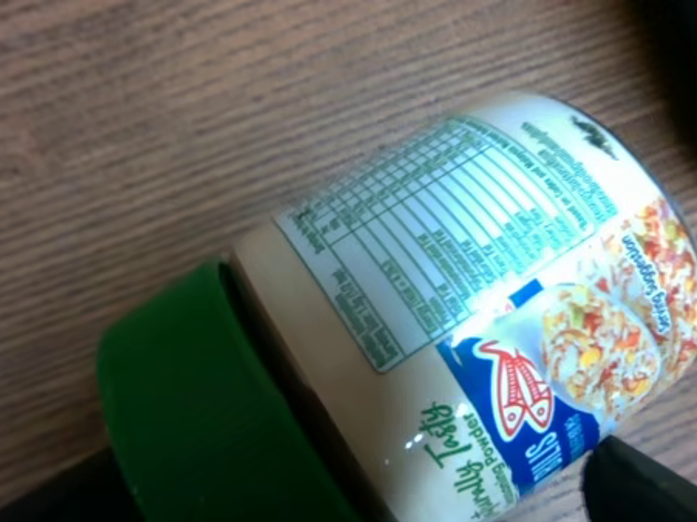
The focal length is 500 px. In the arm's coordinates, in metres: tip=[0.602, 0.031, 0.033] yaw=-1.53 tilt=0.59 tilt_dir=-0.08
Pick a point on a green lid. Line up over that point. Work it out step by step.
Green lid: pixel (234, 488)
Going straight down, the gripper lands at: (374, 456)
Gap right in the picture ≈ -0.020 m
Gap up in the picture ≈ 0.003 m
Picture right, in the arm's axes = (cos(yaw), sin(yaw)) = (cos(-1.53), sin(-1.53)) = (0.041, -0.999)
Picture up, in the arm's axes = (-sin(yaw), cos(yaw)) = (0.999, 0.041)
Move = gap right * picture right + gap up * picture up = -0.020 * (0.041, -0.999) + 0.003 * (0.999, 0.041) = (0.002, 0.020) m
Target = tip + move = (0.602, 0.031) + (0.002, 0.020) = (0.604, 0.051) m
Distance to move = sqrt(0.002^2 + 0.020^2) = 0.02010 m
Lined up before the move (within 0.02 m)? 0.02010 >= 0.02, so no
